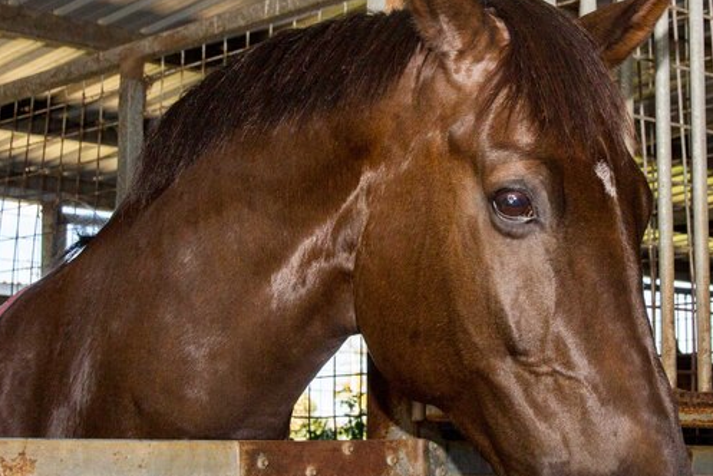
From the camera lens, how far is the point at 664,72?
231 centimetres

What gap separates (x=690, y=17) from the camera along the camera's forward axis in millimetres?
2311

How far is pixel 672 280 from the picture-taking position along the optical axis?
6.90ft

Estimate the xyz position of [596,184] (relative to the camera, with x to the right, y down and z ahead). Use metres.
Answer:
(0.32, -0.07, 1.54)

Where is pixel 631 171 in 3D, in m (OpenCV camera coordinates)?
(0.39, -0.09, 1.62)

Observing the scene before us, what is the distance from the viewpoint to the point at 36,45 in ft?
24.1

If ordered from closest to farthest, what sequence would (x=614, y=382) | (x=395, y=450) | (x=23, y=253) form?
(x=614, y=382), (x=395, y=450), (x=23, y=253)

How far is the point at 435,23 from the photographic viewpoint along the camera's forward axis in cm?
170

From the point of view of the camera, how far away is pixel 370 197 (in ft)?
5.78

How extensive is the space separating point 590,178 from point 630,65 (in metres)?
0.96

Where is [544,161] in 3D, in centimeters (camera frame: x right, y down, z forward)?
(26, -10, 155)

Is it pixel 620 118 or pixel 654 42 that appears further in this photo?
pixel 654 42

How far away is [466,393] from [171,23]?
5.88m

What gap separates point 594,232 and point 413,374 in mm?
340

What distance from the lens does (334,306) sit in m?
1.81

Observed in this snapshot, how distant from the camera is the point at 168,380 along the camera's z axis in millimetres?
1864

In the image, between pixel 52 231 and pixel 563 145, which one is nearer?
pixel 563 145

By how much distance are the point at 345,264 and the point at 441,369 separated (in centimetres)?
26

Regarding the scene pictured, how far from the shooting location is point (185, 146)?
6.74 ft

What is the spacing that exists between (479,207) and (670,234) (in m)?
0.70

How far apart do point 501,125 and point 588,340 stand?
34 cm

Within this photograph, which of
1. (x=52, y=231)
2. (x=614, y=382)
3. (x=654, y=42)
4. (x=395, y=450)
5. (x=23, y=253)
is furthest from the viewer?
(x=23, y=253)

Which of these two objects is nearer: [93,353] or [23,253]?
[93,353]
